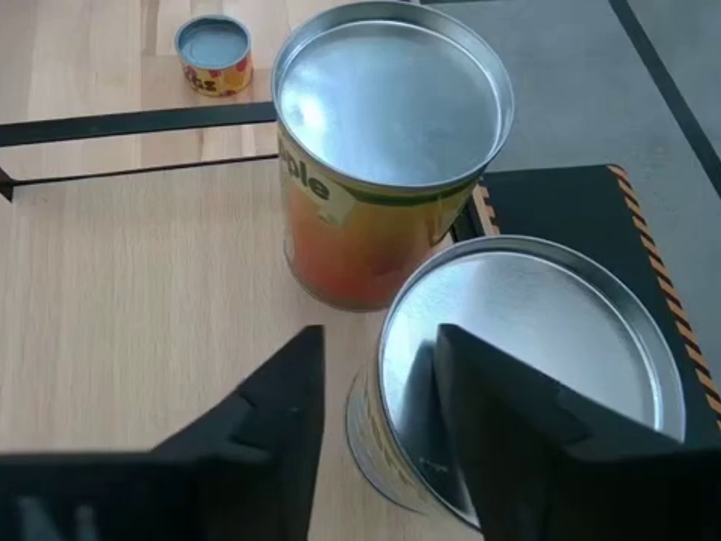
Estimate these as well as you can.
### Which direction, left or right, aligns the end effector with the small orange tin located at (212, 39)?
left

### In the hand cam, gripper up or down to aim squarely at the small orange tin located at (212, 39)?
up

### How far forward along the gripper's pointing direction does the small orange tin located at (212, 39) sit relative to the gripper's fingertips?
37.9 centimetres

